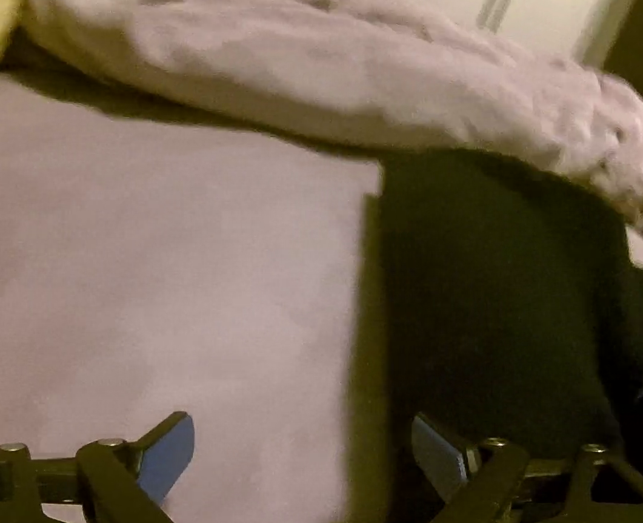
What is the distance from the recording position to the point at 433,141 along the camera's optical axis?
49.8 cm

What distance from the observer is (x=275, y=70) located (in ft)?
1.402

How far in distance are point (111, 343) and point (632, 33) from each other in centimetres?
405.8

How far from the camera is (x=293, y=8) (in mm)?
500

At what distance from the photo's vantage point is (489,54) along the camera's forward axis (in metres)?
0.753

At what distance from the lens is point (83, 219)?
0.975 ft

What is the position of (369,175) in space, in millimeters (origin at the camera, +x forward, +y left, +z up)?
(455, -48, 87)

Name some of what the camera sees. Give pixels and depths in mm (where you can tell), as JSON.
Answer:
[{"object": "rolled purple blanket", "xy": [360, 54], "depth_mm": 464}, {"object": "black garment", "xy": [493, 304]}, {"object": "purple bed sheet", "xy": [56, 272], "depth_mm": 255}]

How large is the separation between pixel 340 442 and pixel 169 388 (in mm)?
94

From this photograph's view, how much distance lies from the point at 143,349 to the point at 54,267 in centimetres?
9.0

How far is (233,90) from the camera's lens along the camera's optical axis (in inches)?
16.73

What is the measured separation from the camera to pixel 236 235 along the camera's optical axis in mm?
328

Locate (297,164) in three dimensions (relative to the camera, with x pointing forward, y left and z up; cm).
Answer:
(43.0, 2.2, 9.3)

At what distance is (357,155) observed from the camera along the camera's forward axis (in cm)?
48.4

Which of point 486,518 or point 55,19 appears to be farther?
point 55,19

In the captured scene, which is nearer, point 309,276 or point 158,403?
point 158,403

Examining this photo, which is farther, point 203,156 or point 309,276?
point 203,156

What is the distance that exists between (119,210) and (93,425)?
174 mm
